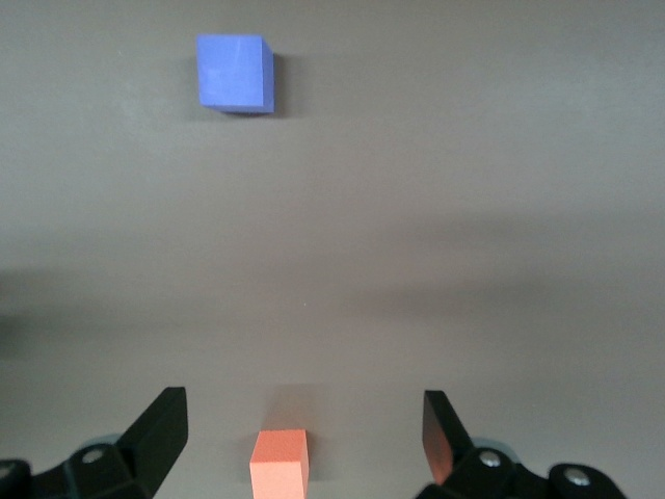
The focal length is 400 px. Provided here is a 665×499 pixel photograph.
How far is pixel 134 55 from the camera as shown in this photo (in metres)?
0.418

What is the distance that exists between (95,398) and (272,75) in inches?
17.96

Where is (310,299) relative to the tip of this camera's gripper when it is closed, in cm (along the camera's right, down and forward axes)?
(-1.9, -0.2, 31.6)

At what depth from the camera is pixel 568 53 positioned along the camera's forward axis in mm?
415

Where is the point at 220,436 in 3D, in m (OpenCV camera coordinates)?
(-0.150, 0.243, 0.526)

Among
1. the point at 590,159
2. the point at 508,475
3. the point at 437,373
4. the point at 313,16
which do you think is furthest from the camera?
the point at 437,373

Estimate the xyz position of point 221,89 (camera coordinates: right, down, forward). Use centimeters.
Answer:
(-10.4, -14.9, 36.9)

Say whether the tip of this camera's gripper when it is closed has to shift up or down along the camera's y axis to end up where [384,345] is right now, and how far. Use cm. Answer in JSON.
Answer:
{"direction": "down", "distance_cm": 5.6}

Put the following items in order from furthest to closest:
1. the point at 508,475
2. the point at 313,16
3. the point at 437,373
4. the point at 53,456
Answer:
1. the point at 53,456
2. the point at 437,373
3. the point at 313,16
4. the point at 508,475

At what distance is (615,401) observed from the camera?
50.9 cm

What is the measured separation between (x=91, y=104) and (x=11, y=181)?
13.1 centimetres

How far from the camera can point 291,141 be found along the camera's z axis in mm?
438

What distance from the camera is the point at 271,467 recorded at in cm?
46.8

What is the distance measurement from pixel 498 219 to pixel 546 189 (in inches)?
2.41

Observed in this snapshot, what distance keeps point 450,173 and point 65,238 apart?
1.468ft

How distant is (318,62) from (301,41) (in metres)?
0.027

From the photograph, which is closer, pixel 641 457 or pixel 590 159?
pixel 590 159

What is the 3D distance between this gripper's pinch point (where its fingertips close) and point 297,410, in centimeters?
38.2

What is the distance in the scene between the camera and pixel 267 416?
518 millimetres

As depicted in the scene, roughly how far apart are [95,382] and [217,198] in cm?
29.1

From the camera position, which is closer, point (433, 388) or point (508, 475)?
point (508, 475)

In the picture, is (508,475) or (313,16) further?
(313,16)

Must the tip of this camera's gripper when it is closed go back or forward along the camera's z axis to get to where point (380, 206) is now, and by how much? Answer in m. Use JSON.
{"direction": "forward", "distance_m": 0.289}

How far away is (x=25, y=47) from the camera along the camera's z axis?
1.368 ft

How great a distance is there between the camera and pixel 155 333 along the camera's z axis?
492 mm

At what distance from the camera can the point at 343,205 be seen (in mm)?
454

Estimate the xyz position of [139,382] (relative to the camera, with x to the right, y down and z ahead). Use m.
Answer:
(-0.248, 0.166, 0.507)
